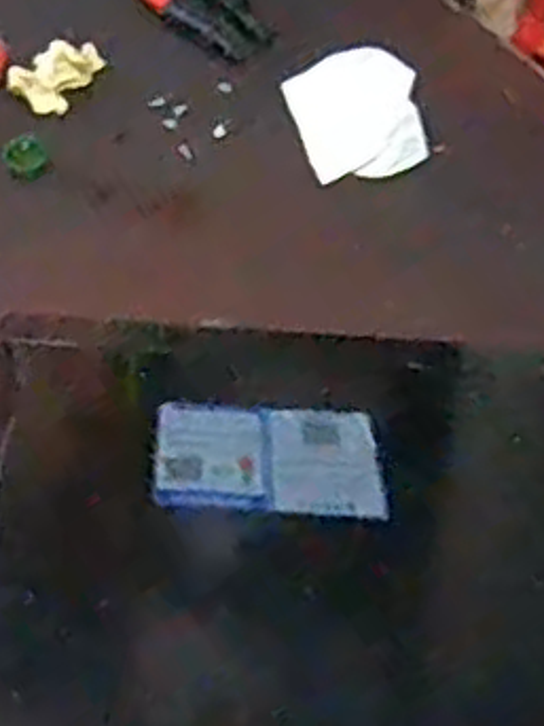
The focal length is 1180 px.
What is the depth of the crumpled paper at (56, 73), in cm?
91.9
